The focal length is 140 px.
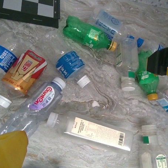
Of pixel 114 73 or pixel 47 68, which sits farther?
pixel 114 73

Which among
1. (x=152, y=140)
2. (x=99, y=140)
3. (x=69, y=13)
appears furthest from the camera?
(x=69, y=13)

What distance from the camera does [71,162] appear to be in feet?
1.102

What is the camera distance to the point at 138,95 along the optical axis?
1.473 ft

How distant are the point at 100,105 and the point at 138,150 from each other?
6.56 inches

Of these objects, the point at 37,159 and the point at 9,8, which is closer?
the point at 37,159

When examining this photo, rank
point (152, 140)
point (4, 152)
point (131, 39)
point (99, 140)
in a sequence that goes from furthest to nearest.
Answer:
point (131, 39) > point (152, 140) > point (99, 140) > point (4, 152)

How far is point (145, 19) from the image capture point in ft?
1.913

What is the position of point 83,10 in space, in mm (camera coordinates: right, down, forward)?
(-1, -253, 496)

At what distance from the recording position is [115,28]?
1.442ft

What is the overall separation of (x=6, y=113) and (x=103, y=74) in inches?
10.69

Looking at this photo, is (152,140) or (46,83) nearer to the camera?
(46,83)

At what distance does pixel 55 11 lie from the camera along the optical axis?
1.353 ft

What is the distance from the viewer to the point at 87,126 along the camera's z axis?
31.5 centimetres

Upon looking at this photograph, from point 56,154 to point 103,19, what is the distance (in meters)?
0.392

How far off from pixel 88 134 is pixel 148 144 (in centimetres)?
17.8

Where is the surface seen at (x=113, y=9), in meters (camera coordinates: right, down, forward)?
(0.114, -0.285, 0.543)

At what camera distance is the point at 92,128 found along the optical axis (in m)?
0.316

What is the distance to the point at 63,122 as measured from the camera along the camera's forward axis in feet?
1.022

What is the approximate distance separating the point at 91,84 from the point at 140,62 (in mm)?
176

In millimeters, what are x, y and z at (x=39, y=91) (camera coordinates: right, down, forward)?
(-95, 17, 319)

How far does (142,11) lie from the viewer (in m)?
0.593

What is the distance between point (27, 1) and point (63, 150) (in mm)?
392
